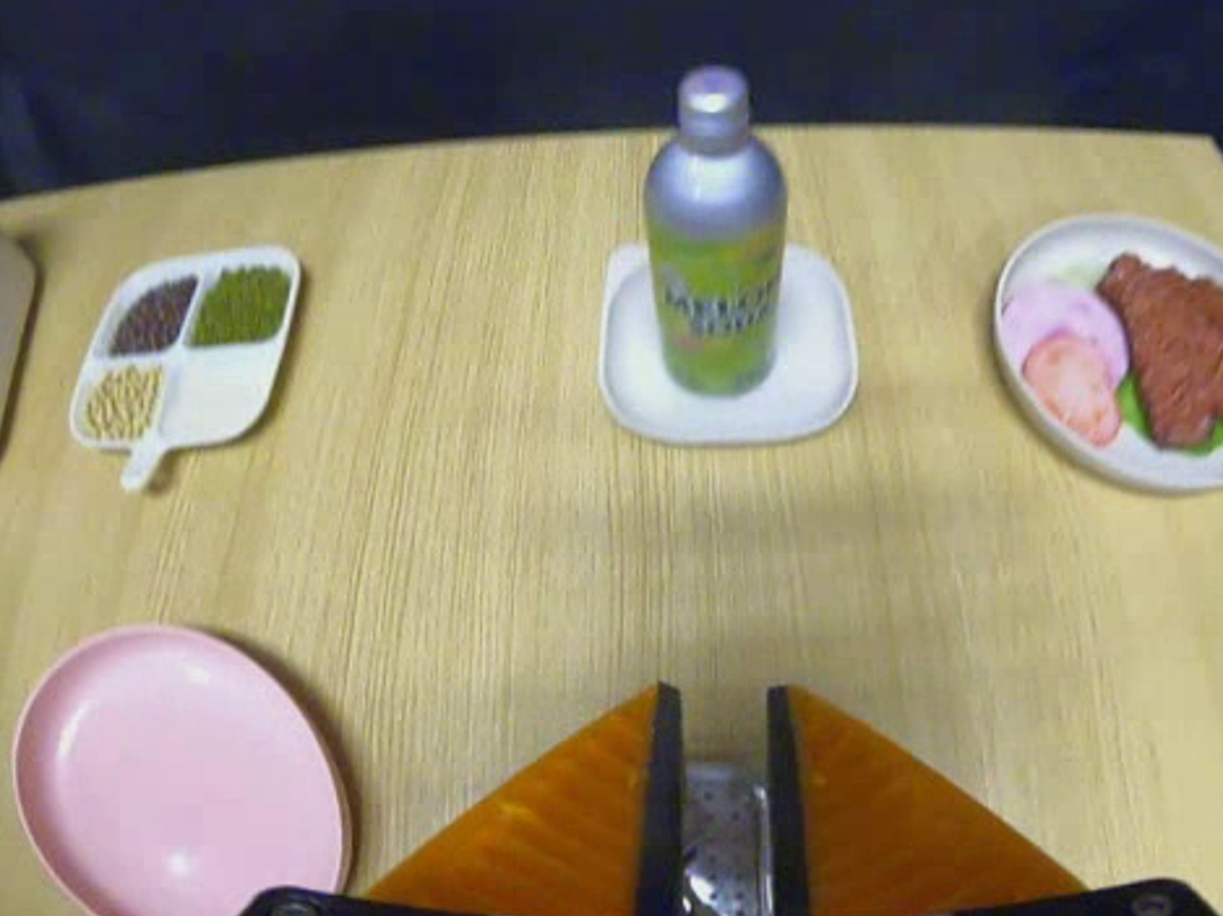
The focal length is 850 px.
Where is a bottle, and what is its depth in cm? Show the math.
Location: (715, 233)
Edges: (645, 232), (786, 232)
Size in pixels = 786 − 645 = 141 px
Actual size ≈ 5.8 cm
Depth = focal length × actual size ÷ size in pixels = 850 × 5.8 ÷ 141 = 35.0 cm
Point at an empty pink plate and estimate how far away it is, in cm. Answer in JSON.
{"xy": [181, 784], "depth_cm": 30.2}
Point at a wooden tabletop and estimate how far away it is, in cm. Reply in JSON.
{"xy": [499, 533], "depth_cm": 40.0}
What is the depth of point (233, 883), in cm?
27.3
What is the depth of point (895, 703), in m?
0.344
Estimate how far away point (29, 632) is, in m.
0.349
